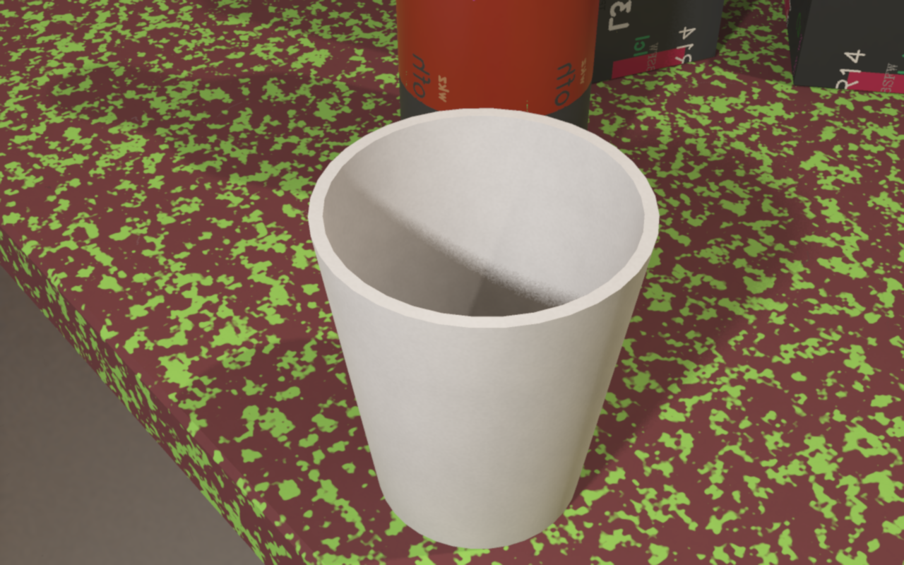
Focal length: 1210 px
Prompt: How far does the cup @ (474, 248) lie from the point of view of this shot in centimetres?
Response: approximately 29.8 centimetres

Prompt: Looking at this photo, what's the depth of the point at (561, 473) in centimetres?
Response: approximately 27.8 centimetres

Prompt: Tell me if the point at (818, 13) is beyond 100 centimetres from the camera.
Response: no

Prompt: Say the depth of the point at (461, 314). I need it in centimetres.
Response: approximately 30.9 centimetres

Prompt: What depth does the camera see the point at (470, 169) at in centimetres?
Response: approximately 28.6 centimetres

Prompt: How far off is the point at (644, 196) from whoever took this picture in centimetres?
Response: approximately 25.5 centimetres

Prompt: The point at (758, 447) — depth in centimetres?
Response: approximately 31.4 centimetres

